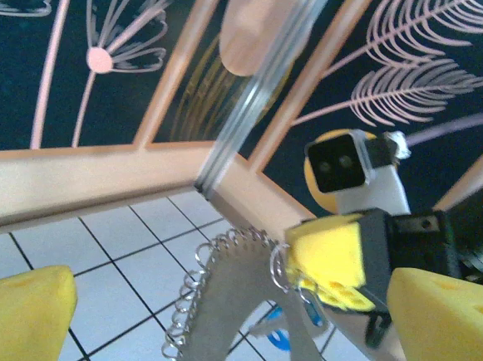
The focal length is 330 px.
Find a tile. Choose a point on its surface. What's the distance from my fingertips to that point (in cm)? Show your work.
Where the fingertips would meet: pixel (231, 283), depth ≈ 9.4 cm
Tile: pixel (61, 242), depth ≈ 46.2 cm
Forward = object depth − fingertip depth = 46.2 − 9.4 = 36.8 cm
Right of the fingertips ≈ -23.6 cm
Down from the fingertips ≈ 7.8 cm
Straight-line distance = √(forward² + right² + down²) = √(36.8² + (-23.6)² + 7.8²) = 44.4 cm
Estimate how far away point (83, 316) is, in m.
0.391
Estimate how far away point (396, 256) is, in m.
0.209
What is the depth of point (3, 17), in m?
0.310
